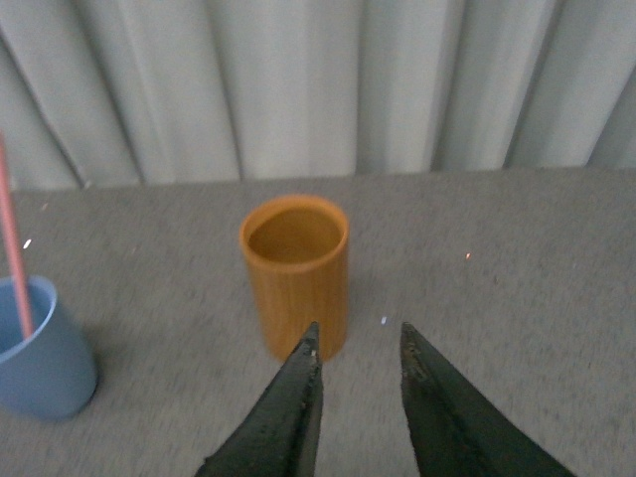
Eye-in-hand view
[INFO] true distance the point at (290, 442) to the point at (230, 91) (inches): 20.4
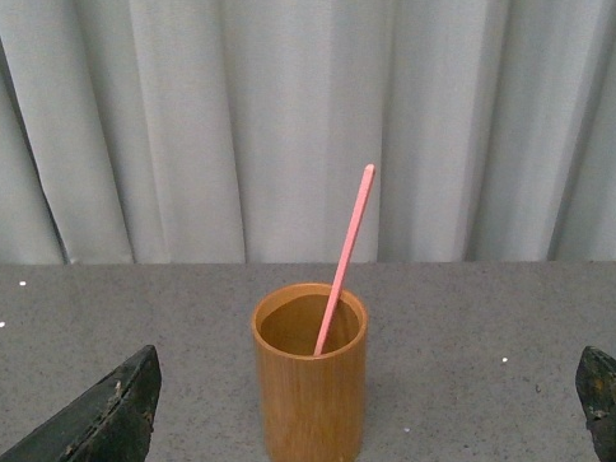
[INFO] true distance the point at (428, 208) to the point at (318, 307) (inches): 11.4
